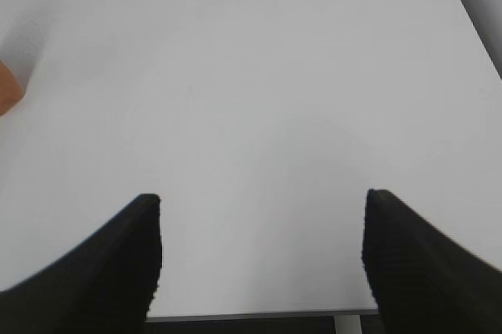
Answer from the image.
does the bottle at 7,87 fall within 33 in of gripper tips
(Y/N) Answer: Y
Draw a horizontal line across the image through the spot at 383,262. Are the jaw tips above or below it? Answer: above
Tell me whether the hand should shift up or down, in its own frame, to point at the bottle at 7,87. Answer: down
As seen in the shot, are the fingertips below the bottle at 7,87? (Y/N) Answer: Y
